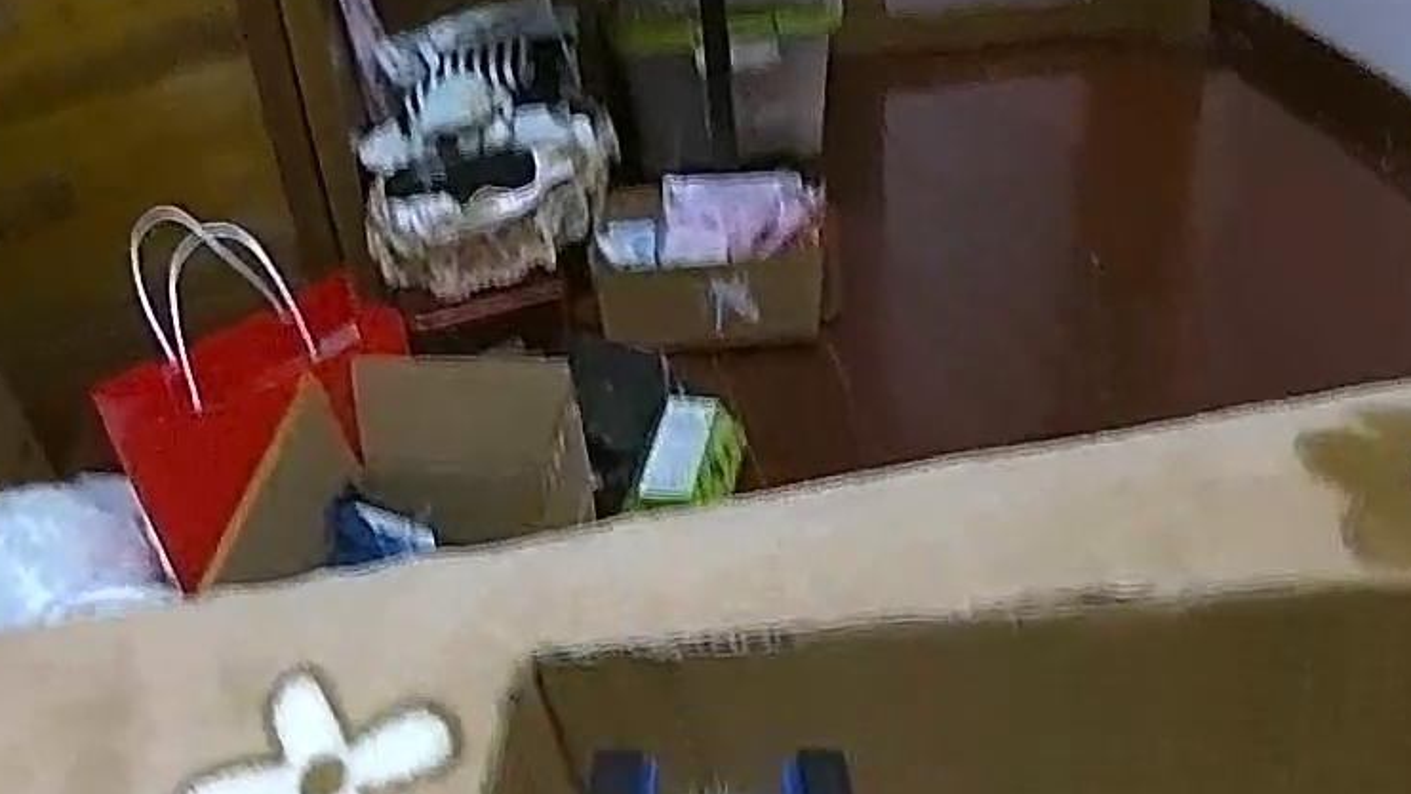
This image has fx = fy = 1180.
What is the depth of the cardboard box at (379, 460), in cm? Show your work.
Physical span: about 22.3 cm
Edge pixels: (252, 482), (582, 425)
Span in the image = sqrt((582 - 252)^2 + (482 - 425)^2) = 335 px
Depth = focal length * physical span / span in the image = 1180 * 22.3 / 335 = 78.5 cm
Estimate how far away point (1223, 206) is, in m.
1.522
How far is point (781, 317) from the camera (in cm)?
121.2
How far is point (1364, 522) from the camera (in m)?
0.370
